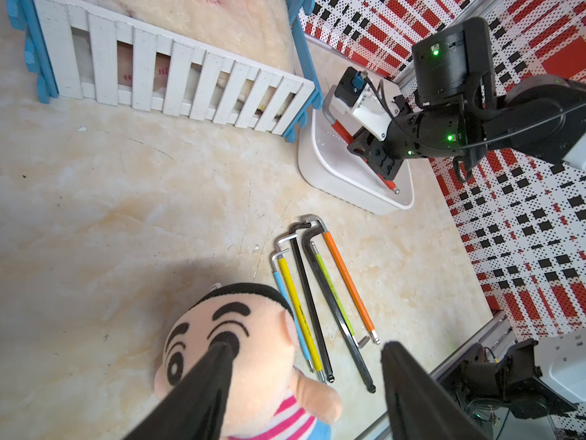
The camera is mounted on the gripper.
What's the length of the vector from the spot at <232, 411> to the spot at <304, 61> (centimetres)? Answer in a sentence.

Between the spot at <232, 411> and the spot at <304, 61>, the distance is 40.0cm.

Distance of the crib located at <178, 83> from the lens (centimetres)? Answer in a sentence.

From the viewpoint of this photo, the crib located at <178, 83> is 28.7cm away.

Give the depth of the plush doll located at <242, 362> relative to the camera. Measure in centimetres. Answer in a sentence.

Along the camera's viewing axis, the plush doll located at <242, 362> is 17.7cm out.

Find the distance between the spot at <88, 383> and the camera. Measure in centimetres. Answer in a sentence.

From the lens, the spot at <88, 383> is about 20.8cm away.

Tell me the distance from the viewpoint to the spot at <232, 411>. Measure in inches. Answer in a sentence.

The spot at <232, 411> lies at roughly 6.8in from the camera.

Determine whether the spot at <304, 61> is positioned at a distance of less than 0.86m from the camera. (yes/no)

yes

